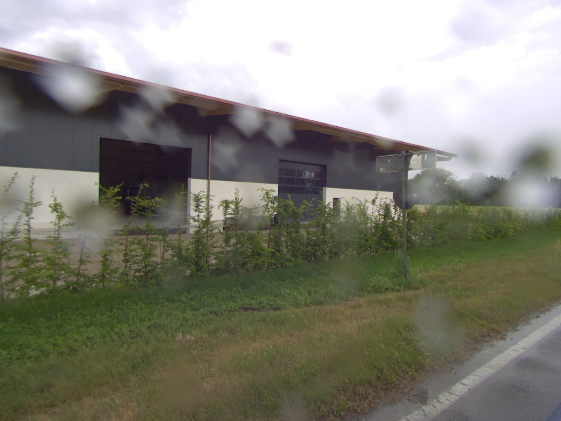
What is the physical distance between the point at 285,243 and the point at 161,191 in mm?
37677

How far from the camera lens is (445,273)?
952 centimetres

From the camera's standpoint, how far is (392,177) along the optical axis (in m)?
42.6

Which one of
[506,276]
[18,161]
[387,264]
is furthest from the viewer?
[18,161]

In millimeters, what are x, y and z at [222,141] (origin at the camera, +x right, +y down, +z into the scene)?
(-4157, -4770, 27424)

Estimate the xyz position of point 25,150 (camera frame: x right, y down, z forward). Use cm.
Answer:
(-1308, -298, 1927)

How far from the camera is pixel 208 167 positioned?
26554 millimetres

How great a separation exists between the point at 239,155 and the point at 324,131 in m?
7.57

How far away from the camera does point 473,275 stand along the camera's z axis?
348 inches

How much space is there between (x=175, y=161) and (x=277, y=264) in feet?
139

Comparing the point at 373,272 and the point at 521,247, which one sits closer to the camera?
the point at 373,272

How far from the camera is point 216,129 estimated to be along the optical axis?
25874 millimetres

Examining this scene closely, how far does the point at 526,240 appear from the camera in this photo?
19.3m

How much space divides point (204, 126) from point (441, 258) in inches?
740

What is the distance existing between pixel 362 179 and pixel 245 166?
1490 cm

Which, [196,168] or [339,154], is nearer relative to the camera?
[196,168]

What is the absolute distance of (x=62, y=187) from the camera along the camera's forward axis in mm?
20505

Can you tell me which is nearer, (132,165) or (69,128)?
(69,128)

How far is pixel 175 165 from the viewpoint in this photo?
48519 mm

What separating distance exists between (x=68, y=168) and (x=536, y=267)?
69.9 ft

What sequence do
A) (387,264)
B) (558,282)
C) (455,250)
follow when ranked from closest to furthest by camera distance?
1. (558,282)
2. (387,264)
3. (455,250)

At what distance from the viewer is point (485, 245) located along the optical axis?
15897mm

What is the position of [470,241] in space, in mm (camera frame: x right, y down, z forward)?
(7893, 1231, 16242)
